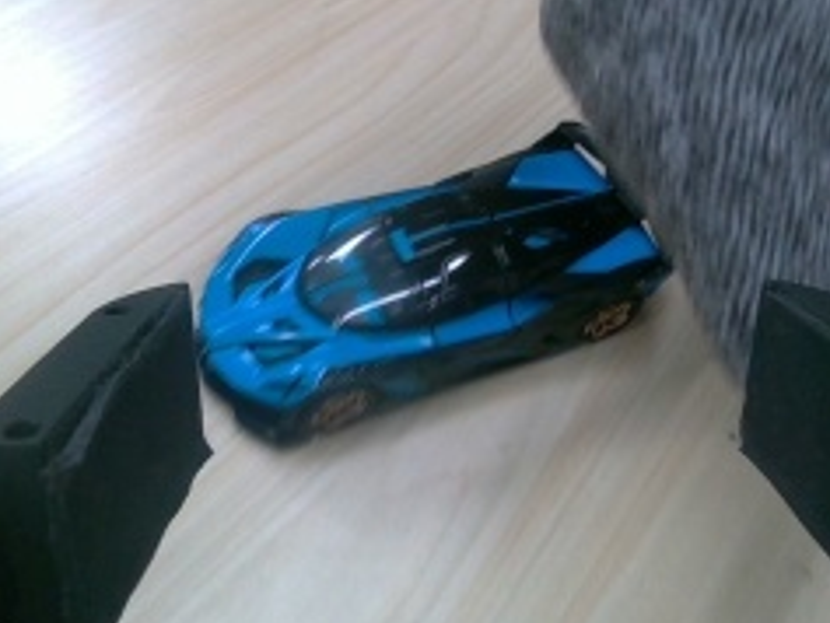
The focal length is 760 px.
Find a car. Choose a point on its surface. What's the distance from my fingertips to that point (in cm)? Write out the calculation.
Where the fingertips would meet: at (464, 330), depth ≈ 11.4 cm
Car: at (379, 295), depth ≈ 22.0 cm
Ahead = object depth - fingertip depth = 22.0 - 11.4 = 10.6 cm
Right of the fingertips ≈ -1.5 cm
Down from the fingertips ≈ -0.3 cm
Total distance = sqrt(ahead^2 + right^2 + down^2) = sqrt(10.6^2 + (-1.5)^2 + (-0.3)^2) = 10.7 cm
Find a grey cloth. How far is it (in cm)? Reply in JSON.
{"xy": [814, 103], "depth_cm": 16.4}
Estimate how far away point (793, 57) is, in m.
0.164
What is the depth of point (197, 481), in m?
0.209
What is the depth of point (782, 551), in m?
0.208
